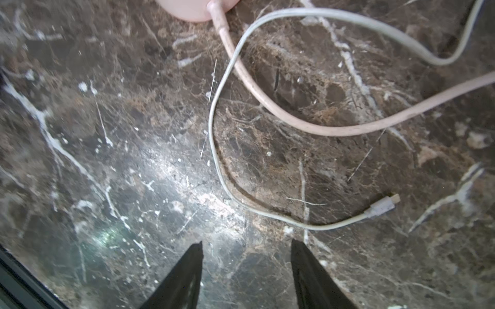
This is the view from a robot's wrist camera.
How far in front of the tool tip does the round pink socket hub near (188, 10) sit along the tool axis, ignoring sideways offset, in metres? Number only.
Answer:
0.109
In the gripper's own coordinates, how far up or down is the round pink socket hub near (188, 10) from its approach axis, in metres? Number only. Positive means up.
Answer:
0.122
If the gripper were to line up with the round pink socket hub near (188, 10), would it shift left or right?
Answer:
left
